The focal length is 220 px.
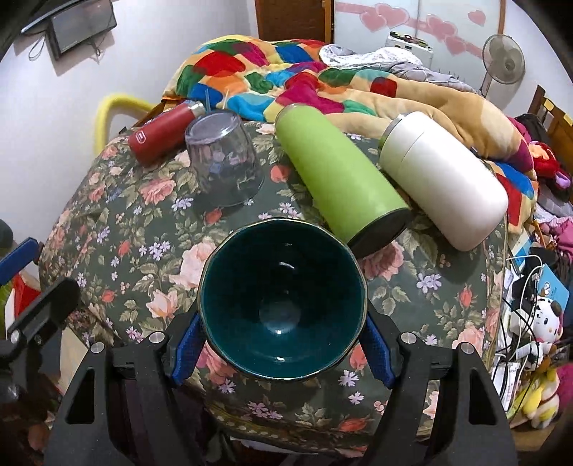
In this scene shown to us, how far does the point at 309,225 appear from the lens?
0.342ft

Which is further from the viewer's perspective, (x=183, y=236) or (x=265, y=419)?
(x=183, y=236)

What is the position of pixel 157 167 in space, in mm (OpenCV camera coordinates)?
(-183, -105, 286)

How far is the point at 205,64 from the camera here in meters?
0.532

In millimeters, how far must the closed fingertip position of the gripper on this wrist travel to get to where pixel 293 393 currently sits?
86

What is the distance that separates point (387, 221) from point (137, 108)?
1.540 meters

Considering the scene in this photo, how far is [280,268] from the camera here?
128 millimetres

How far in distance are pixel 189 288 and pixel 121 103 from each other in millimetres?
1385

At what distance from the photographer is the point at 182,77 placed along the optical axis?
574 millimetres

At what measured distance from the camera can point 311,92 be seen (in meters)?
0.482

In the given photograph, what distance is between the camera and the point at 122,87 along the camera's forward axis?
2.770 ft

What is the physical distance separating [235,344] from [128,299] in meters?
0.165

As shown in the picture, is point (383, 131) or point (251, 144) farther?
point (383, 131)

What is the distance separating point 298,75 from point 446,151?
0.548m

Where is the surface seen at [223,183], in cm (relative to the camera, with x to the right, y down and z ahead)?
(-5.4, -5.1, 20.6)

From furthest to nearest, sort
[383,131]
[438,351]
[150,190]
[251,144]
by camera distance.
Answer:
[383,131] > [150,190] > [251,144] > [438,351]

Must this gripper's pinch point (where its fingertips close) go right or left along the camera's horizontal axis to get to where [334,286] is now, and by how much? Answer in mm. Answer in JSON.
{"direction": "right", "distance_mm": 28}

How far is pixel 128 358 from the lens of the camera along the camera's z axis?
60mm

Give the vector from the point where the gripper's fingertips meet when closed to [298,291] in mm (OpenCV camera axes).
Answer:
(10, -3, 3)

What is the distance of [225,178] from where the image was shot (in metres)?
0.201

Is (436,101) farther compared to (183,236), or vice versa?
(436,101)

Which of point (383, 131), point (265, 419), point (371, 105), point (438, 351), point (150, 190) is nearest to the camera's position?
point (438, 351)

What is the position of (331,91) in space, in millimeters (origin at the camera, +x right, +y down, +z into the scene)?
(145, -408, 515)

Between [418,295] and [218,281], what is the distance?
6.66 inches

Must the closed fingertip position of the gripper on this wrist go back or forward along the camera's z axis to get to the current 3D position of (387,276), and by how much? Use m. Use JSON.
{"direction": "forward", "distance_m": 0.048}

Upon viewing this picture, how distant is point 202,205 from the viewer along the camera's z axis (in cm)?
23.4
